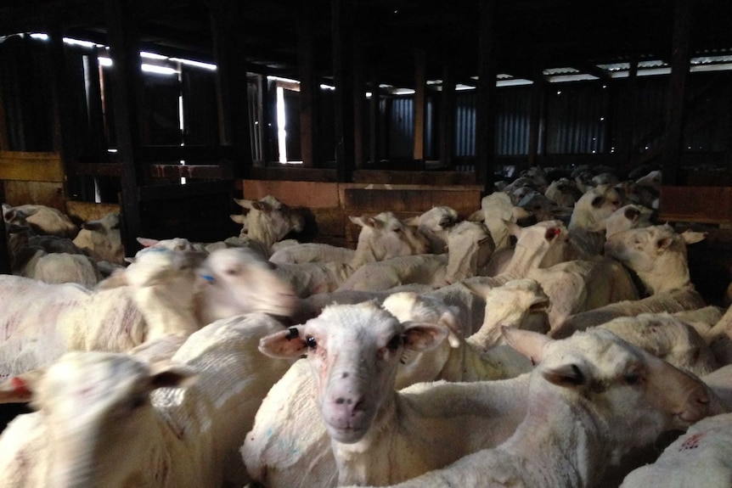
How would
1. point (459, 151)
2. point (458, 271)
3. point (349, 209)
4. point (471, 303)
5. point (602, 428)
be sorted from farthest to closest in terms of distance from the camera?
point (459, 151) → point (349, 209) → point (458, 271) → point (471, 303) → point (602, 428)

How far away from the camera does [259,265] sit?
3.32 m

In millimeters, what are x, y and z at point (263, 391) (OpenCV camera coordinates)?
(-520, 751, 2689)

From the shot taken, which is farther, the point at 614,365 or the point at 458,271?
the point at 458,271

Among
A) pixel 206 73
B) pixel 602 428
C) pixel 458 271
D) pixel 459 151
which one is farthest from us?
pixel 459 151

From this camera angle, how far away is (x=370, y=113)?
20.9 metres

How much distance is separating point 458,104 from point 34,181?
1736 centimetres

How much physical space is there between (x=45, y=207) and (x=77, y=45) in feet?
16.2

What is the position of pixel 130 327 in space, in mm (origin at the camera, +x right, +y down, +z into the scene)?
(-1461, 516, 3281)

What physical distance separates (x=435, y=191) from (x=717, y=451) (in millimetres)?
4886

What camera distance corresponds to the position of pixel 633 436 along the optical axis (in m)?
2.01

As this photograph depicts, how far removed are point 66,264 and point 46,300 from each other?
3.93 ft

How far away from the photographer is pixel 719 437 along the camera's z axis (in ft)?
5.88

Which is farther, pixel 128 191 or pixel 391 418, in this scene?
pixel 128 191

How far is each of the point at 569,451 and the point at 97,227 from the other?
6284mm

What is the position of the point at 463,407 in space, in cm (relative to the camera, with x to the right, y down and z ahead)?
(44, 74, 238)

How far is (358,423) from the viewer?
5.87 feet

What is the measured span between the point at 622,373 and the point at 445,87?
1236 centimetres

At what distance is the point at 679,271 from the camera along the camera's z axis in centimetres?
495

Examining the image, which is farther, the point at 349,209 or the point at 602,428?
the point at 349,209

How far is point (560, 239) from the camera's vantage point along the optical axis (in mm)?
4887

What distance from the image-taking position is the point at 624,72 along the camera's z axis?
17578 millimetres

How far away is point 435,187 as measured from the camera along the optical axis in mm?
6570
